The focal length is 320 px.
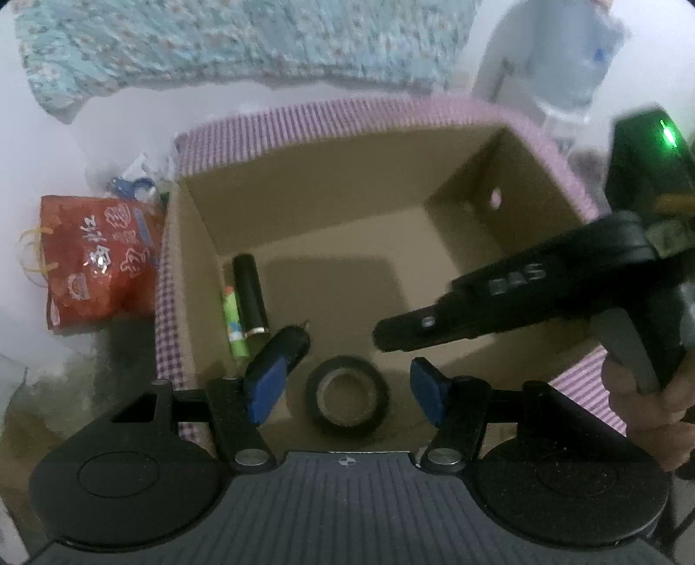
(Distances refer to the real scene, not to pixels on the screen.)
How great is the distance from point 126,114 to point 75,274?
0.514 m

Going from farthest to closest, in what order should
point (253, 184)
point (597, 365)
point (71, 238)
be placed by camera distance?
1. point (71, 238)
2. point (597, 365)
3. point (253, 184)

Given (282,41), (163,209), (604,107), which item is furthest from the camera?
(604,107)

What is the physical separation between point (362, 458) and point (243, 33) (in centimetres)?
87.8

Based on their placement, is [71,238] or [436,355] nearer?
[436,355]

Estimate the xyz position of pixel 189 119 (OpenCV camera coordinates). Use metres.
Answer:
(-0.465, -0.491, 0.770)

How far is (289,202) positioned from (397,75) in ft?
2.564

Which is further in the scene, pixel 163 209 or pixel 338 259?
pixel 163 209

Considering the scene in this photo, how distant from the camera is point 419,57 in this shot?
753 mm

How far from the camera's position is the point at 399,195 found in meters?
0.315

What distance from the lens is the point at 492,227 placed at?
32.0 cm

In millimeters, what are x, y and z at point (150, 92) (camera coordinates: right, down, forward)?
(-537, -530, 640)

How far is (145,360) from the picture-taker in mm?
716

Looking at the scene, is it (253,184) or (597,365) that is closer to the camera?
(253,184)

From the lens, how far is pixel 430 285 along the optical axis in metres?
0.314

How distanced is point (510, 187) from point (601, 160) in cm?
162.2

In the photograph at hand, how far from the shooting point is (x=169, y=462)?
0.180 feet

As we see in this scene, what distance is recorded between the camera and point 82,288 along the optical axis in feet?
1.554

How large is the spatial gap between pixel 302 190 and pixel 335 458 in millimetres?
240

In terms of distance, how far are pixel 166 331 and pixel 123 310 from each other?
0.450 m

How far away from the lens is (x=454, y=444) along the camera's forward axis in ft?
0.218

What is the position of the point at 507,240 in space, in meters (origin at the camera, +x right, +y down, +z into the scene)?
(0.159, -0.050, 0.304)

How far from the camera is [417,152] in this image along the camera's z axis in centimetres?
26.8
